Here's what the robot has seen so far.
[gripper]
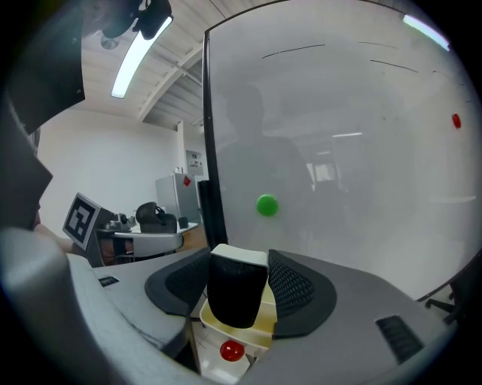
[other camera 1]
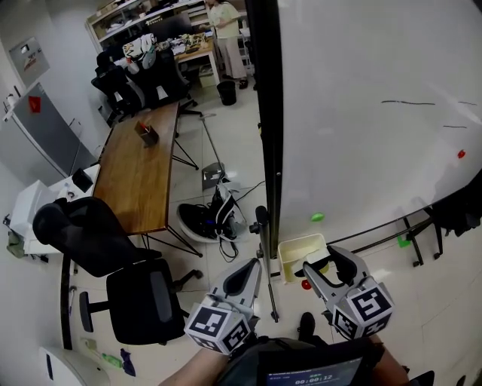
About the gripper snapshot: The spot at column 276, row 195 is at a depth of 0.16 m.
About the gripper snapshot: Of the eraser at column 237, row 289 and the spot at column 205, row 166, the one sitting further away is the spot at column 205, row 166.
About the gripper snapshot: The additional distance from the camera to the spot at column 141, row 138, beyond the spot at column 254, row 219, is 1.76 m.
